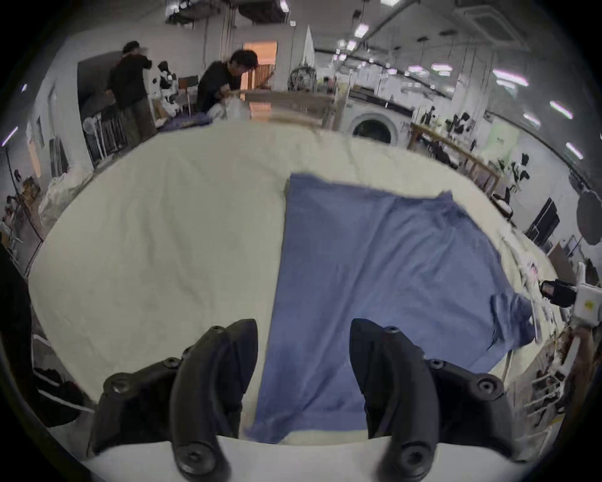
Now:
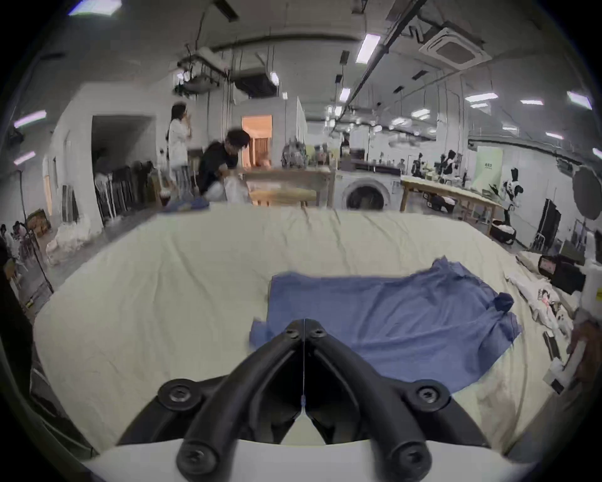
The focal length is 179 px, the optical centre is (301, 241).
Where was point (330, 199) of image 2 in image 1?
[337, 126]
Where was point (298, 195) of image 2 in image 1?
[302, 121]
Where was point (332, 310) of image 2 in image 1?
[348, 210]
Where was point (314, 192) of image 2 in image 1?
[320, 121]
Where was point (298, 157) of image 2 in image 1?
[307, 81]
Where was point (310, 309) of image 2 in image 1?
[327, 207]
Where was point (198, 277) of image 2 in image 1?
[209, 176]
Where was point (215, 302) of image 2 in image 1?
[230, 196]
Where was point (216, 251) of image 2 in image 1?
[226, 155]
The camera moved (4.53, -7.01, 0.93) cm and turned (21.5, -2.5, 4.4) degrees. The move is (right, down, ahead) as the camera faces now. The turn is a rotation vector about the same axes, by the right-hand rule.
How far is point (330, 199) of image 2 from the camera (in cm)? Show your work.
In image 1: (337, 126)
Lens distortion: too large to triangulate
Depth: about 155.1 cm
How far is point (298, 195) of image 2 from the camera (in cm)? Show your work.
In image 1: (302, 121)
Lens distortion: too large to triangulate
Depth: about 166.0 cm
